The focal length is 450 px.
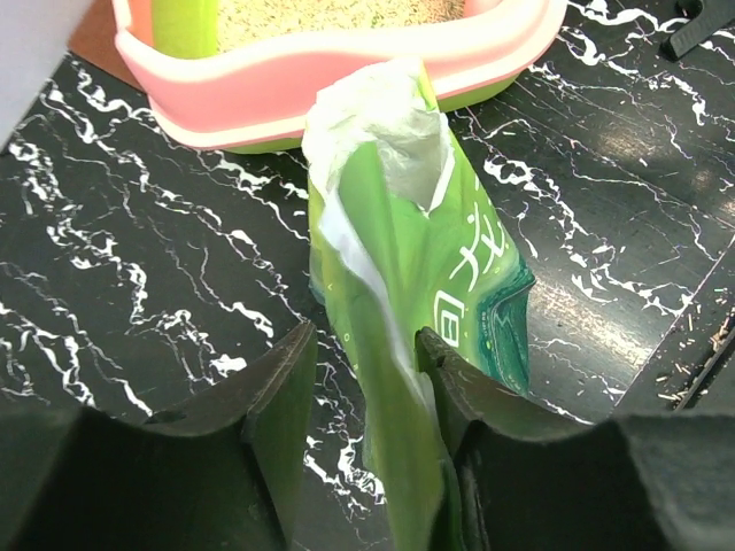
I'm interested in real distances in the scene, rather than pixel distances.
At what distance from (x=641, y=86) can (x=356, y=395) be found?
36.8cm

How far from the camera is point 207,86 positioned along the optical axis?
325 millimetres

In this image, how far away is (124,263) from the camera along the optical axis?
18.78 inches

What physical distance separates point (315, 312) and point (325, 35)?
0.23 m

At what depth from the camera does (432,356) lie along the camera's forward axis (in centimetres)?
12.0

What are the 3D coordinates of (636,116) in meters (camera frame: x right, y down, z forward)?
(0.231, -0.141, 0.382)

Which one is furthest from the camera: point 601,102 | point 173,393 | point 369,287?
point 173,393

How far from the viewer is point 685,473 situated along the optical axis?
3.1 cm

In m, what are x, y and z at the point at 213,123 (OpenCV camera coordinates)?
(-0.127, -0.127, 0.362)

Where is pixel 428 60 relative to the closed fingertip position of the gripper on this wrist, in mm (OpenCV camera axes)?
(45, -178, 172)

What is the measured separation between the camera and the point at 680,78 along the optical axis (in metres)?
0.38

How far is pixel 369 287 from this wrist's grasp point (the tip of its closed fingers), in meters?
0.02

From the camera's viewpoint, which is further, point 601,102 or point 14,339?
point 14,339

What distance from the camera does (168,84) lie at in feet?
1.07

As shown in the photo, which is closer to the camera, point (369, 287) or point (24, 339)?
point (369, 287)

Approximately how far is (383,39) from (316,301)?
0.746 feet

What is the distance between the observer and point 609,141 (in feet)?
1.26

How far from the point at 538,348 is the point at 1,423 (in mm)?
385

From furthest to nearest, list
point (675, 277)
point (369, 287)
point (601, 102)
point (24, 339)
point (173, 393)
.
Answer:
1. point (24, 339)
2. point (173, 393)
3. point (601, 102)
4. point (675, 277)
5. point (369, 287)

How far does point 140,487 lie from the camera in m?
0.05

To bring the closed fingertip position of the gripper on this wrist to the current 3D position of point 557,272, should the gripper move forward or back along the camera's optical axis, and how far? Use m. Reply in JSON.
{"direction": "forward", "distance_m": 0.231}

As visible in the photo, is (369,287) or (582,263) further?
(582,263)

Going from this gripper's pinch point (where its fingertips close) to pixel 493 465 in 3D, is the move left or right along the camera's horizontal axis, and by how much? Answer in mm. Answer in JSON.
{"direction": "right", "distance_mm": 19}

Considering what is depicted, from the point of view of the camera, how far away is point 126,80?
19.80 inches

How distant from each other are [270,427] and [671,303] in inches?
14.80

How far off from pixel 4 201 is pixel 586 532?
0.67 meters

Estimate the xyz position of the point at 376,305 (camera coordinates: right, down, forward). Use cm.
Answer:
(0.2, 0.8, 13.6)
